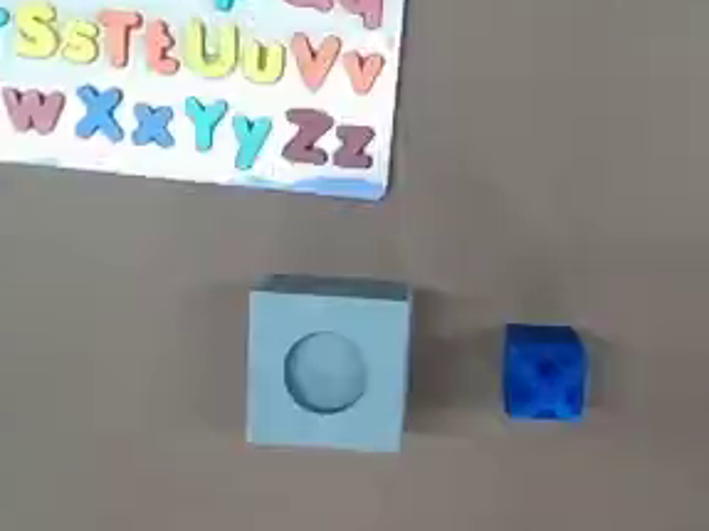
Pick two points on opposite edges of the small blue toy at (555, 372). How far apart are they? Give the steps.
Physical size ~ 4.7 cm
Edge pixels: (505, 372), (586, 372)
Apparent size = 586 - 505 = 81 px
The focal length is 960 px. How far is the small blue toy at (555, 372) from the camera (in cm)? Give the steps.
Distance = focal length * physical size / apparent size = 960 * 4.7 / 81 = 55.7 cm
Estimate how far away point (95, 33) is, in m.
0.58
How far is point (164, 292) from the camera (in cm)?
61.9
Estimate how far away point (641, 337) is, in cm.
62.9
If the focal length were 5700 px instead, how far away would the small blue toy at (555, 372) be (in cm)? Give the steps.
Distance = focal length * physical size / apparent size = 5700 * 4.7 / 81 = 330.7 cm
